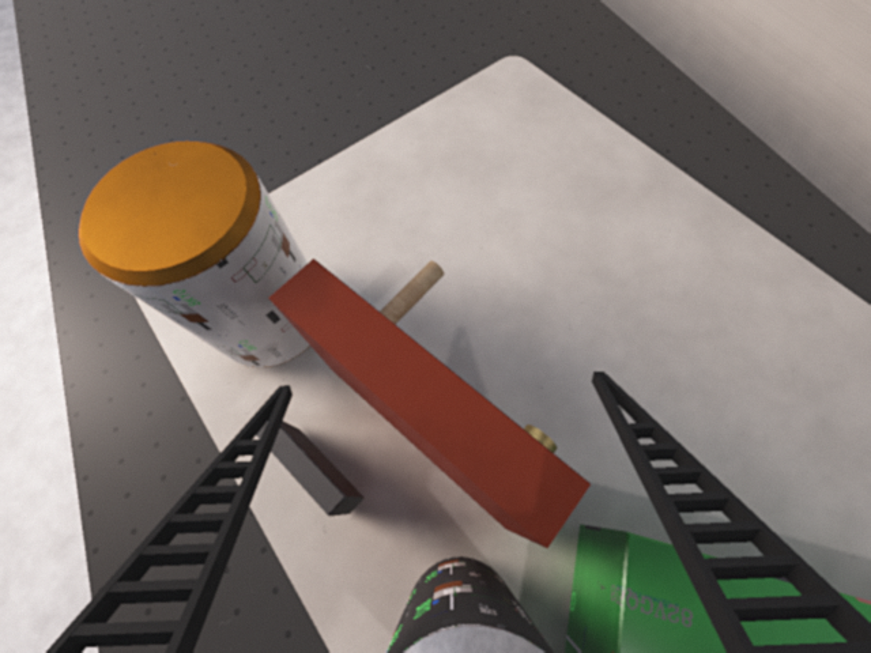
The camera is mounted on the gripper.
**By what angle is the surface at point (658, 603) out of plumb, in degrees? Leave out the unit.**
90

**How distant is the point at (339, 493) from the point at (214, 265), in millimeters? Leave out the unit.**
109

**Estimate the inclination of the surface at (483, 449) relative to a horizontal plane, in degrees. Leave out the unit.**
0

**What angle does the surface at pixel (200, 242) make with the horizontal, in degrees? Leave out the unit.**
1

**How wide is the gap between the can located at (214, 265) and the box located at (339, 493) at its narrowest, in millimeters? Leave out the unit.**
41

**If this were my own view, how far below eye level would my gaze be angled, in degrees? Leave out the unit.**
66

